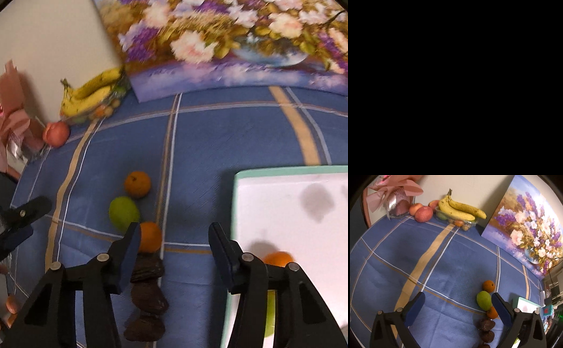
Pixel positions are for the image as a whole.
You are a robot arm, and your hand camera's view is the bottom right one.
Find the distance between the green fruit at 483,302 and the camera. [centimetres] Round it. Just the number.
17
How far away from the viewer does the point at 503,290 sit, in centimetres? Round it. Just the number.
24
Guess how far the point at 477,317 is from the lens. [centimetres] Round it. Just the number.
18
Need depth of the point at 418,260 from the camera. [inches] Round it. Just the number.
8
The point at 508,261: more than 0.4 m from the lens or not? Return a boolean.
false
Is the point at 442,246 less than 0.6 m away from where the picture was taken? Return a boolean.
true
